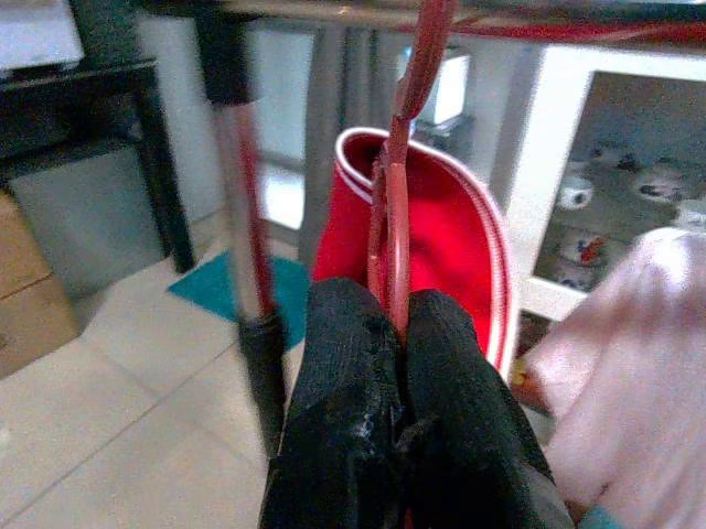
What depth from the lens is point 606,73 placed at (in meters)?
0.528

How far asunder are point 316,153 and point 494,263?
990 mm

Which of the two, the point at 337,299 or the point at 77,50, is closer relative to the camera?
the point at 337,299

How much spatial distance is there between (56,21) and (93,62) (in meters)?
0.111

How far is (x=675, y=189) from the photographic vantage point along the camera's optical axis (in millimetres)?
652

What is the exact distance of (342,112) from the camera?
1.015 metres

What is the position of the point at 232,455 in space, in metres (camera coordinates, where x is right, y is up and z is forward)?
(-0.260, -0.416, 0.942)

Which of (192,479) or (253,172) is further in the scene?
(192,479)

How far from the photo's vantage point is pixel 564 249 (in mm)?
695

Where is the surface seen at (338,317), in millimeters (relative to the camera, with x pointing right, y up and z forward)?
(-3, -10, 74)

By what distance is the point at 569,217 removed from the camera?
678 millimetres

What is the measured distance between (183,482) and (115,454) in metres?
0.182

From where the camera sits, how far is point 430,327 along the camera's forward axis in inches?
2.93

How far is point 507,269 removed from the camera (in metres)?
0.145

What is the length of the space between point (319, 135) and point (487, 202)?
0.962 metres

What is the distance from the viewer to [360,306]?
7.6 centimetres

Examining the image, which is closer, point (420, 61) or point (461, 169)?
point (420, 61)

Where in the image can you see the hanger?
(398, 220)
